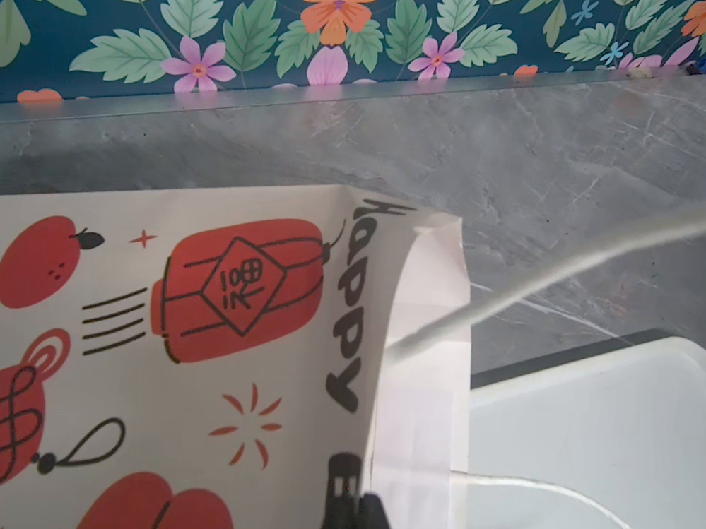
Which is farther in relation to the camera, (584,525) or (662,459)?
(662,459)

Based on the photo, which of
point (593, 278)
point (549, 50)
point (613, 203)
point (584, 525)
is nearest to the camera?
point (584, 525)

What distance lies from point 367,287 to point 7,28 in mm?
370

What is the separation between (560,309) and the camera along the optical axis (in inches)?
15.43

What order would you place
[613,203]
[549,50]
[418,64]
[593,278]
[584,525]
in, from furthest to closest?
[549,50], [418,64], [613,203], [593,278], [584,525]

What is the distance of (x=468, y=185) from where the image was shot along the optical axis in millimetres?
436

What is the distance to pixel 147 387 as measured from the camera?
0.164 meters

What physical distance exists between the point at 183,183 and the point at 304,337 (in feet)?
0.859

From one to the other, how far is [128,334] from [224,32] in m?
0.309

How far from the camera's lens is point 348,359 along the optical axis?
132 mm

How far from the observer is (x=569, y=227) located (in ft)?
1.435

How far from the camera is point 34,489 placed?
0.155 m

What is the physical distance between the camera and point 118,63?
1.296ft

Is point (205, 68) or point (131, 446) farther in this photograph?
point (205, 68)

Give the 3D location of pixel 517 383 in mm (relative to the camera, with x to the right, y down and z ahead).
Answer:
(120, 81, 347)

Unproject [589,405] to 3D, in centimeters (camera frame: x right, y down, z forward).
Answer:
(17.6, 9.9, 35.3)

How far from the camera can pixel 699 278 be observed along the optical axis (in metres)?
0.443

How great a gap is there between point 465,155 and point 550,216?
0.315 feet

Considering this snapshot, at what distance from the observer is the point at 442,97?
0.484m

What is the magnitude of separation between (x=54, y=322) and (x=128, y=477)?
7.3 cm

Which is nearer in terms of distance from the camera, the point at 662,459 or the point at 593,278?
the point at 662,459

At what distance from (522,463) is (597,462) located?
0.191 feet

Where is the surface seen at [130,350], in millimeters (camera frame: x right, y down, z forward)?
(-81, 29, 174)
